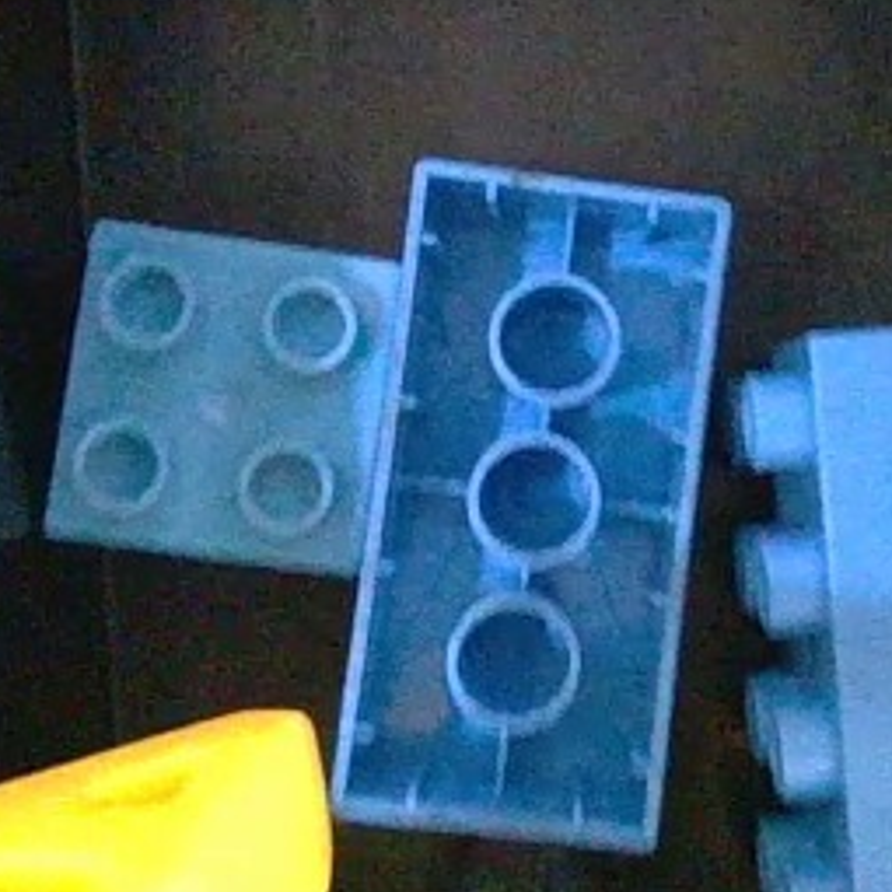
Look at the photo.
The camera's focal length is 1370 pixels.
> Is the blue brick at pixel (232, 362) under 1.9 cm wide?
No.
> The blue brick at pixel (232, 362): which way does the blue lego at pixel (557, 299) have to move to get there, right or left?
Left.
